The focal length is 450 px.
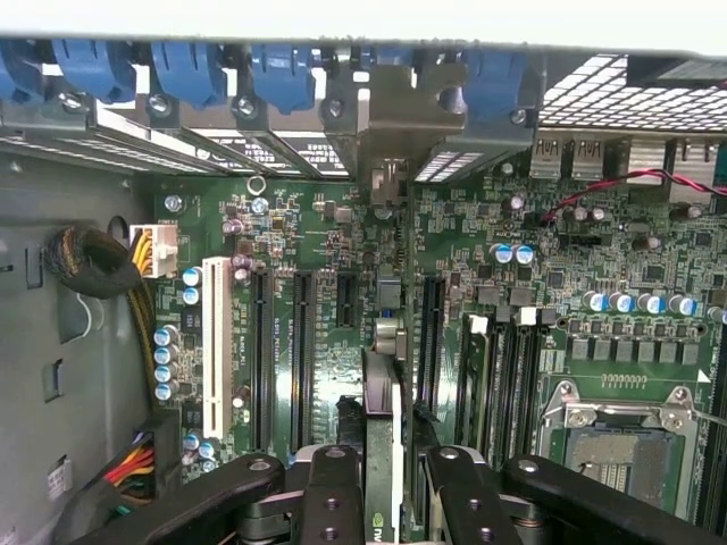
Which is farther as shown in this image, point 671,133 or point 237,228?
point 237,228

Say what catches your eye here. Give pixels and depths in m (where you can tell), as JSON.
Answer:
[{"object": "blue latches", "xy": [183, 68], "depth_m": 0.088}, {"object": "gpu", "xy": [383, 410]}]

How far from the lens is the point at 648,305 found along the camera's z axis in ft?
0.675

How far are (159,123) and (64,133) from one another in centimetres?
2.5

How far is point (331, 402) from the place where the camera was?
22.1cm

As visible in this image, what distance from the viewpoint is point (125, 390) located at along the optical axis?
0.685 feet

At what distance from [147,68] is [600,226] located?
7.63 inches

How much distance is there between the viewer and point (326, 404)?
22.2cm

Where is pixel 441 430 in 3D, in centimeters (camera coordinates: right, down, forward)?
(3.9, 7.5, 21.9)

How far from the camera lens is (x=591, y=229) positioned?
207mm

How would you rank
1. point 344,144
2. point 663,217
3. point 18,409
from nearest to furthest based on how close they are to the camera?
point 344,144
point 18,409
point 663,217

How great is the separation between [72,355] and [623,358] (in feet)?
0.788

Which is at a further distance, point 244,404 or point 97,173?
point 244,404

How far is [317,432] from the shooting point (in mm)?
223

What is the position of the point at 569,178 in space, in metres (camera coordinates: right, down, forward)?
(0.094, -0.045, 0.202)

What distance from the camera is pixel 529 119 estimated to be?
10.0 centimetres

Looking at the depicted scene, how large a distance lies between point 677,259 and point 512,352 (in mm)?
89

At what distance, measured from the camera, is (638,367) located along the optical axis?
0.704 feet
